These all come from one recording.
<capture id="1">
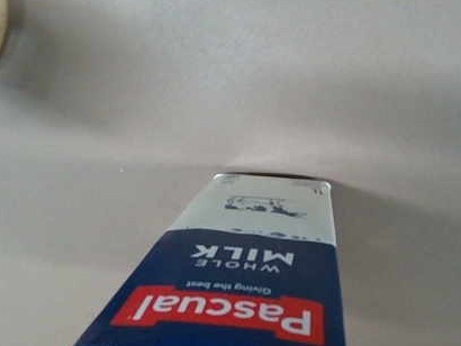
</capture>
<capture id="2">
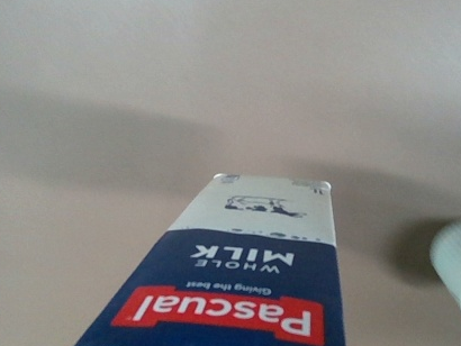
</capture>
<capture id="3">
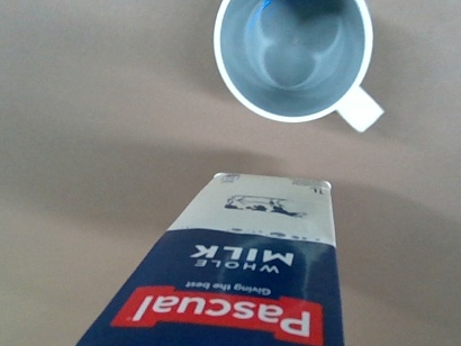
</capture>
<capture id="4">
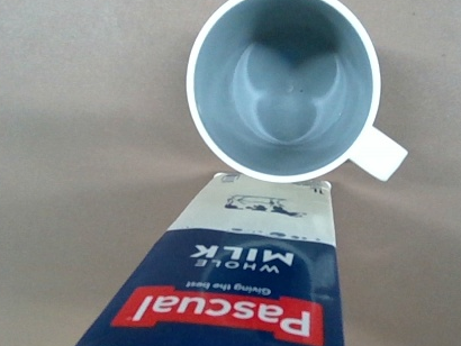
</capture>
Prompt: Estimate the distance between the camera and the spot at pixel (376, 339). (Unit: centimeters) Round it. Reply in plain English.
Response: In camera coordinates, the spot at pixel (376, 339) has a depth of 30 centimetres.

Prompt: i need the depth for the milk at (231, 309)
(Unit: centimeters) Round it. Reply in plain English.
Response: The milk at (231, 309) sits 12 centimetres from the camera.

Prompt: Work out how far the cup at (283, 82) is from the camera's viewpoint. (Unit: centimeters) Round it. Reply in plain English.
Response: Measured from the camera, the cup at (283, 82) is 28 centimetres away.

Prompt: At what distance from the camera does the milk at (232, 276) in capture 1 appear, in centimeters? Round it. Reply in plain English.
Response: Looking through the camera, the milk at (232, 276) in capture 1 is about 14 centimetres away.

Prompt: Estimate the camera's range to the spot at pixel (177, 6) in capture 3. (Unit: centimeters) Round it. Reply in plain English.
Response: The picture puts the spot at pixel (177, 6) in capture 3 at a depth of 33 centimetres.

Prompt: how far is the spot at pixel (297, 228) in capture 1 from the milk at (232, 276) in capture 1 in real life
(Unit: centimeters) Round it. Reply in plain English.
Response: Straight-line distance, the milk at (232, 276) in capture 1 to the spot at pixel (297, 228) in capture 1: 5 centimetres.

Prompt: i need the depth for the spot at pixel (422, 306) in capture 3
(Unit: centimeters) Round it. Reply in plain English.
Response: From the lens, the spot at pixel (422, 306) in capture 3 is about 37 centimetres away.

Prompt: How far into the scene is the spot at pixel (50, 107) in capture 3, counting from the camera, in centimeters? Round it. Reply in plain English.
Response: The camera's distance to the spot at pixel (50, 107) in capture 3 comes out to 37 centimetres.

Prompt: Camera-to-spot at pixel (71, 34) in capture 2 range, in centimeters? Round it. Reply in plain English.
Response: The z-distance from the camera to the spot at pixel (71, 34) in capture 2 is 43 centimetres.

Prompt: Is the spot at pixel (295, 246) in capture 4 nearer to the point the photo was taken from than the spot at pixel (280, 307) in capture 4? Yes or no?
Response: no

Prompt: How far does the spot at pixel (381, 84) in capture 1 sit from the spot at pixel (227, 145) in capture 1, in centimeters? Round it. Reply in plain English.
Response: The vector from the spot at pixel (227, 145) in capture 1 to the spot at pixel (381, 84) in capture 1 has a length of 11 centimetres.

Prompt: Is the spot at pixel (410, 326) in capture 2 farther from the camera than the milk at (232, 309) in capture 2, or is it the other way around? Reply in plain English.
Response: Of the spot at pixel (410, 326) in capture 2 and the milk at (232, 309) in capture 2, the one sitting further away is the spot at pixel (410, 326) in capture 2.

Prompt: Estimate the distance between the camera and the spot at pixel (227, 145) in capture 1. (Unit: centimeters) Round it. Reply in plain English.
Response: The spot at pixel (227, 145) in capture 1 is at a depth of 30 centimetres.

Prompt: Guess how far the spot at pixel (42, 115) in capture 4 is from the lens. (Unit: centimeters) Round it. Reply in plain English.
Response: The spot at pixel (42, 115) in capture 4 sits 31 centimetres from the camera.

